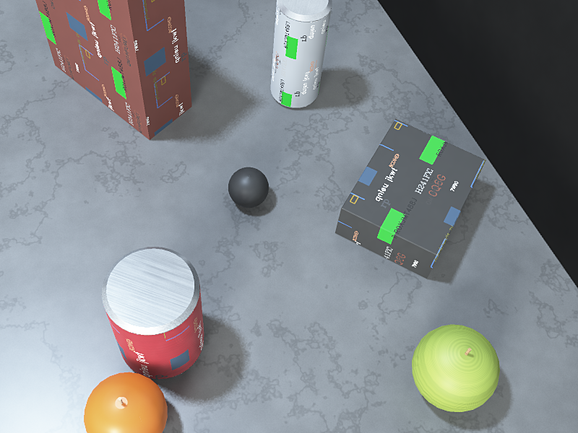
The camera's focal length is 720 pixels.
**Estimate how far the spot at pixel (35, 353) lies from the box at (409, 198) in the physical scene.**
~36.5 centimeters

**Tell me the distance from the viewpoint to the box at (409, 198).**
~68.2 centimeters

**Depth ordering question: the spot at pixel (126, 330) in front of the ball at (248, 187) relative to the camera? True or false?**
True

**In this photo, does the can at (299, 50) lie less than 150 centimeters from the point the shot was taken from? True or false?**
True

**Can you tell if the spot at pixel (407, 409) is more than 40 centimeters away from the camera? True or false?**
True

**What depth does the camera see the spot at pixel (406, 252) at?**
~67.4 centimeters

**I'd like to know how much farther the spot at pixel (279, 136) is than the spot at pixel (35, 353) from where the camera is.**
~14.0 centimeters

